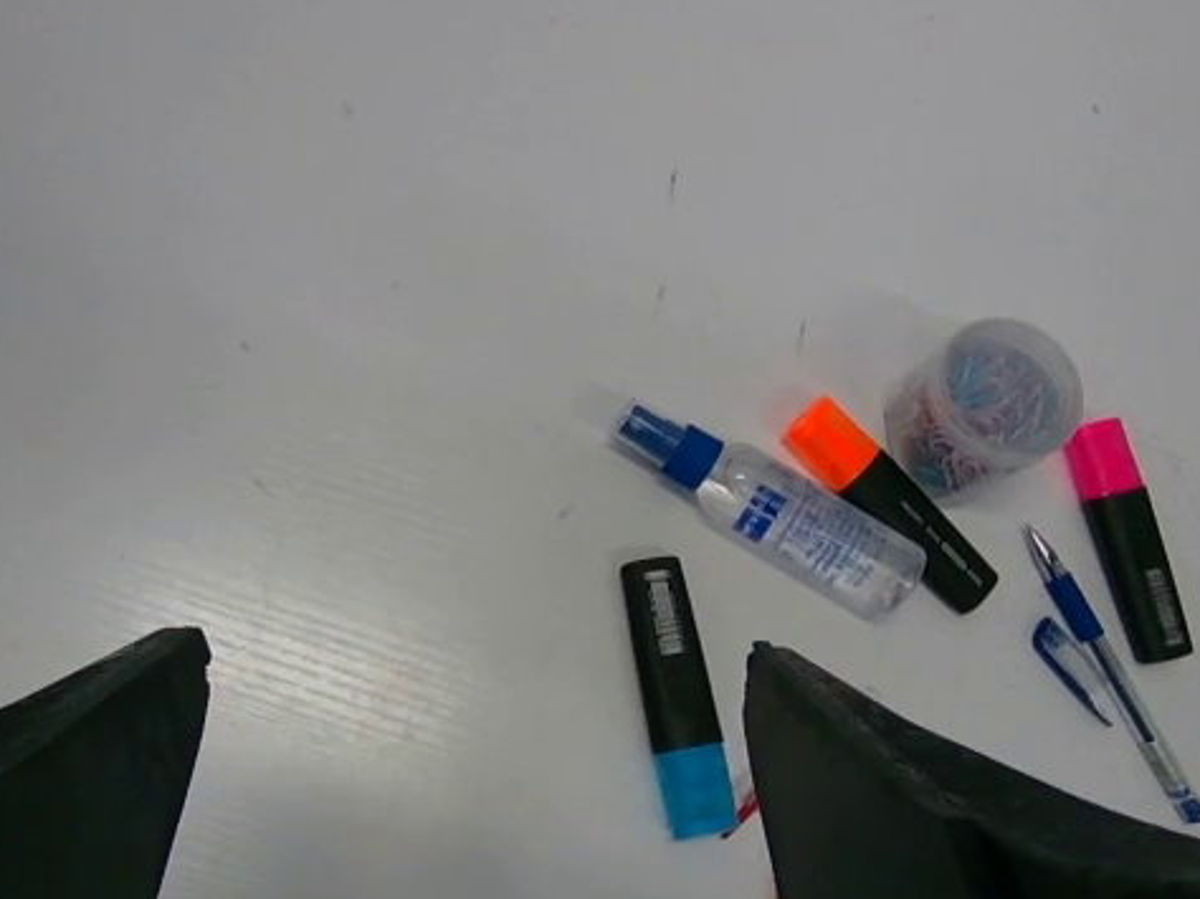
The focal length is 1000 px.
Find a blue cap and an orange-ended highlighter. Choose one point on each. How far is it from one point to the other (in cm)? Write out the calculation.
Blue cap: at (687, 452), depth ≈ 37.9 cm
Orange-ended highlighter: at (826, 439), depth ≈ 40.0 cm
Offset in the image plane ≈ 6.0 cm
Depth offset = 40.0 − 37.9 = 2.1 cm
Distance = √(offset in the image plane² + depth offset²) = √(6.0² + 2.1²) = 6.4 cm
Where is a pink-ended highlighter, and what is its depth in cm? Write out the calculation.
Pixel: (1107, 477)
Opposite edges: (1089, 423), (1168, 658)
Size in the image = √((1168 − 1089)² + (658 − 423)²) = 248 px
Physical size ≈ 10.3 cm
Depth = focal length × physical size / size in the image = 1000 × 10.3 / 248 = 41.5 cm
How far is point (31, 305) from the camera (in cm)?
37.6
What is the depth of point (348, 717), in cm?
36.3
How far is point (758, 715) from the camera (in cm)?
13.9
